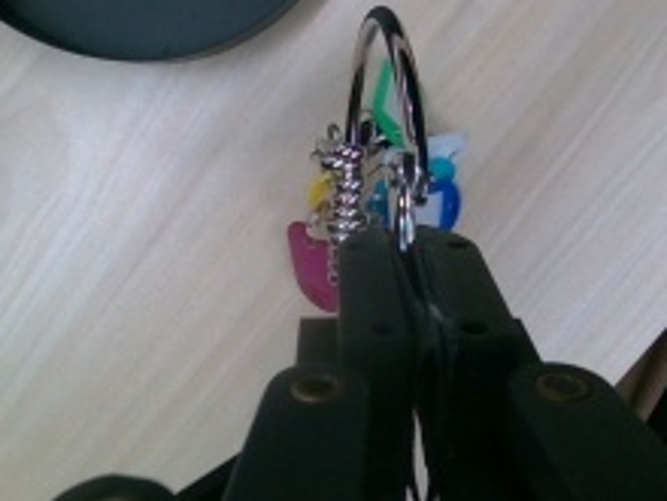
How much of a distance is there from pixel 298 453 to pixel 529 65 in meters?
0.22

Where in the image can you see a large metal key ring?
[386, 116]

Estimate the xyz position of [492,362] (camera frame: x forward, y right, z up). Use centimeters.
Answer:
(7.8, 1.9, -1.3)

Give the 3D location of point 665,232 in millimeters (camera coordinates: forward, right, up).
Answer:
(268, 137, 8)

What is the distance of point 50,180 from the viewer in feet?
0.82

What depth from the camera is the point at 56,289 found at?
0.26 metres

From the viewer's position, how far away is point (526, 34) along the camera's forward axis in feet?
0.81

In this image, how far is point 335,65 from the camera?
0.808 feet

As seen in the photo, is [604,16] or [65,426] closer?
[604,16]

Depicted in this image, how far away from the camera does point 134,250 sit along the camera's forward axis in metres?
0.26

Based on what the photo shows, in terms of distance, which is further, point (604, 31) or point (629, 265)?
point (629, 265)

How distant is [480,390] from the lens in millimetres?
79

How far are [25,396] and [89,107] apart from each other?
0.12m

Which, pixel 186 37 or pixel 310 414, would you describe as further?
pixel 186 37

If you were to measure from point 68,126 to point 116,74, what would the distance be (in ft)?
0.09

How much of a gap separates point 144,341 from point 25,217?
0.07 meters

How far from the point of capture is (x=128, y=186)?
25.2 centimetres

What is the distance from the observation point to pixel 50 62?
239 mm
